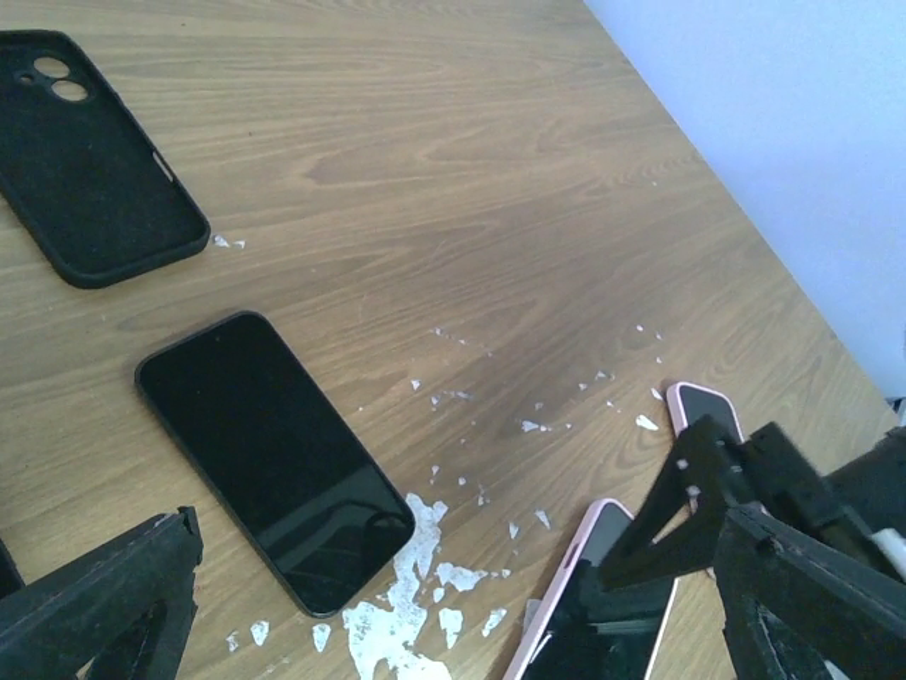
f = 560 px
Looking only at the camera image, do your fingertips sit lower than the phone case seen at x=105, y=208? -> Yes.
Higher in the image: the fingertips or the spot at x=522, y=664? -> The fingertips.
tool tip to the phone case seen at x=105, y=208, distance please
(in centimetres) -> 27.7 cm.
